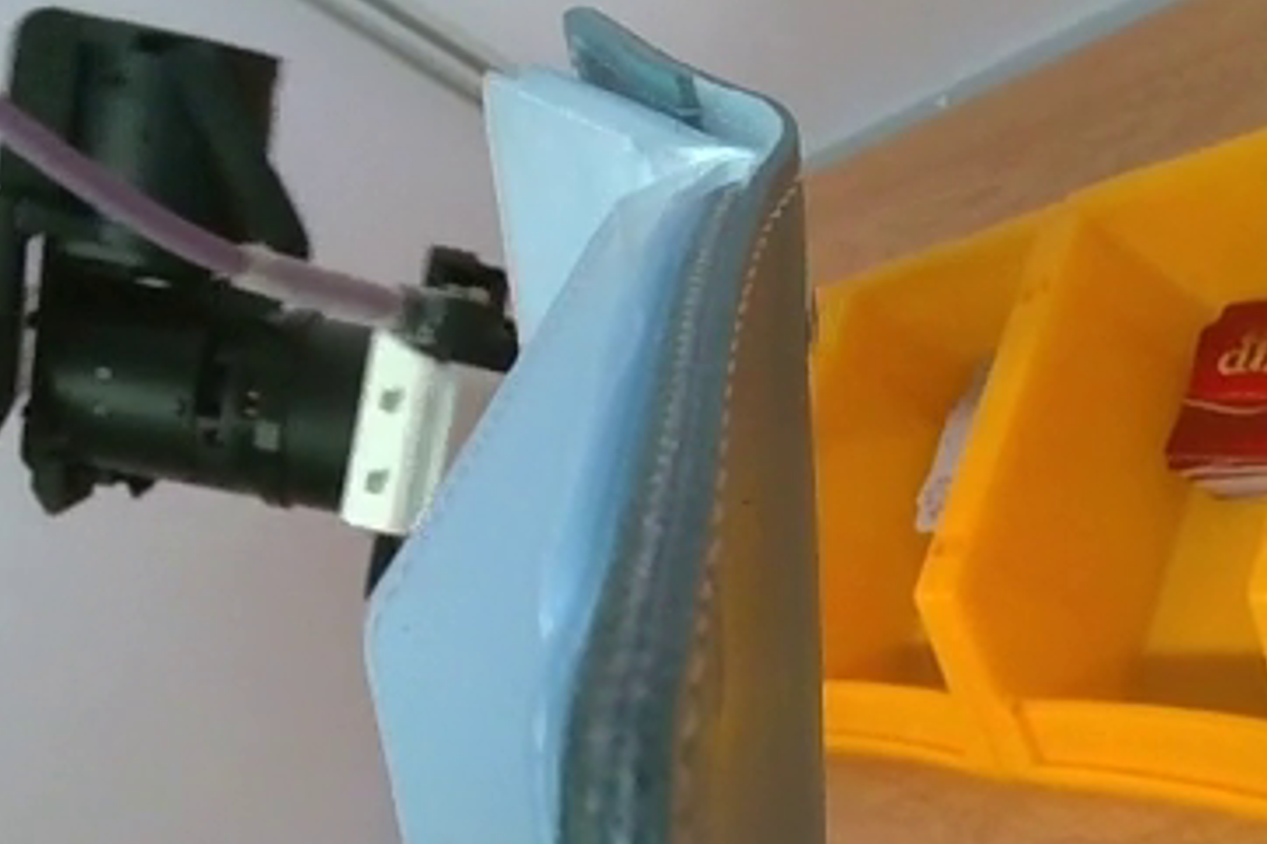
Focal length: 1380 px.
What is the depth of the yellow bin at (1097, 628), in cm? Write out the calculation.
Physical size: about 18.0 cm
Edge pixels: (1112, 788), (1216, 148)
Size in pixels = sqrt((1216 - 1112)^2 + (788 - 148)^2) = 648 px
Distance from the camera = focal length * physical size / size in pixels = 1380 * 18.0 / 648 = 38.3 cm
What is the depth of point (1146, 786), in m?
0.371
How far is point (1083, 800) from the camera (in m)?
0.433
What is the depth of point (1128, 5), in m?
0.614
